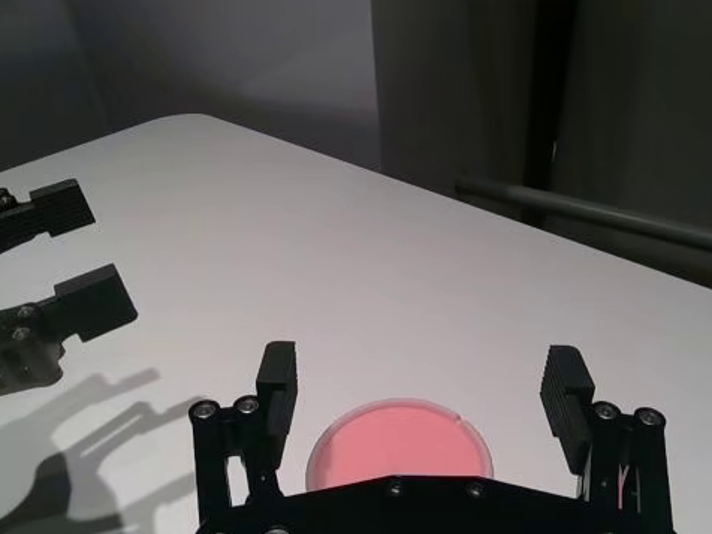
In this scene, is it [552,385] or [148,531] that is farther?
[148,531]

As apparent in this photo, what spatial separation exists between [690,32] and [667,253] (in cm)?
28.6

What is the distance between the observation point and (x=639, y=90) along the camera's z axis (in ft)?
2.424

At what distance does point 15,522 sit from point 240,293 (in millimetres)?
173

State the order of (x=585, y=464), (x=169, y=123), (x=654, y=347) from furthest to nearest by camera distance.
(x=169, y=123) → (x=654, y=347) → (x=585, y=464)

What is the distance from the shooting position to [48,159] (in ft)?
1.956

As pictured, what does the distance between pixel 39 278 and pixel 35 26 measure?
1.679 feet

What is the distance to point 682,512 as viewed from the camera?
8.99 inches

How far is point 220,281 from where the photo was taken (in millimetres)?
395

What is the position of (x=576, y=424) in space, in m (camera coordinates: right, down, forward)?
(0.056, 0.040, 0.145)

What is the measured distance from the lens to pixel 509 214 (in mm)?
862

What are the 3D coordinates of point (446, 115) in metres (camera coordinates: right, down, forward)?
(0.103, -0.171, 0.671)

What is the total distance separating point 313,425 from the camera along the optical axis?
0.285m

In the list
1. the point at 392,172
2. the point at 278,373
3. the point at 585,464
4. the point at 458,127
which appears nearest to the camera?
the point at 585,464

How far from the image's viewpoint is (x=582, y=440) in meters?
0.139

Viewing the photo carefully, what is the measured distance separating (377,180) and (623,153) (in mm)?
461

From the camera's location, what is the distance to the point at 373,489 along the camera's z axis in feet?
0.382

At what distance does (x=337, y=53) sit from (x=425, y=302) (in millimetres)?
303

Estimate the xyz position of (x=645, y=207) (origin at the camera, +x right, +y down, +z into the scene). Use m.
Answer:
(0.405, -0.084, 0.807)

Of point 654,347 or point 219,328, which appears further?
point 219,328

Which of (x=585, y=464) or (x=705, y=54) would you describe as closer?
(x=585, y=464)

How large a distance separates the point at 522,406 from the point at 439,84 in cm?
44.1

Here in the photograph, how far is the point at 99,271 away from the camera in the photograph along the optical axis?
18.3 centimetres
